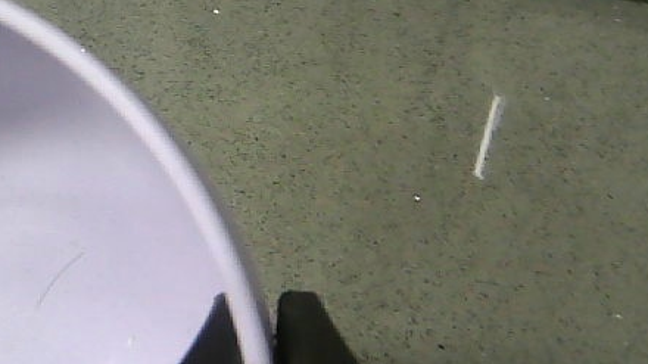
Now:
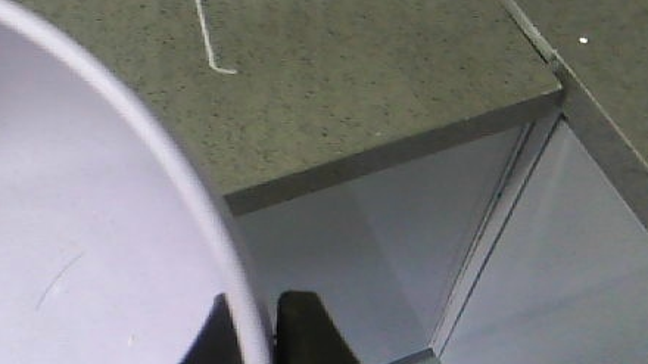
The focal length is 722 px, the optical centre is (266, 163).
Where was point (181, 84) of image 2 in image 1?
[518, 282]
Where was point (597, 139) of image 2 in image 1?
out of view
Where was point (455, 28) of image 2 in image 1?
out of view
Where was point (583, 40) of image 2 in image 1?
out of view
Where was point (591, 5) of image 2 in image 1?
out of view
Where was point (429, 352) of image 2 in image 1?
out of view
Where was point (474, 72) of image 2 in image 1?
out of view
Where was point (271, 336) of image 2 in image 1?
on the gripper
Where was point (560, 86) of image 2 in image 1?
out of view
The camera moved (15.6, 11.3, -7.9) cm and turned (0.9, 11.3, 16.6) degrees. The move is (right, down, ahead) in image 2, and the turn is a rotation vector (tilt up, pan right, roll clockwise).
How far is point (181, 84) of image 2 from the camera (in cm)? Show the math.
Match in image 1: (518, 282)
Lens distortion: small
With the camera's turn undone = (518, 282) rotated by (-0.9, -11.3, -16.6) degrees = (392, 234)
Parallax in x = 392 - 181 = 211 px
Pixels from centre = 392 - 266 = 126 px
Depth = (focal length * move right - pixels from centre * move ahead) / parallax = (722 * 15.6 - 126 * (-7.9)) / 211 = (11263.2 - (-995.4)) / 211 = 12258.6 / 211 = 58.1 cm
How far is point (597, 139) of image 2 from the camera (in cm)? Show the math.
Match in image 1: out of view, so can't triangulate
Depth by eye ≈ 56.3 cm
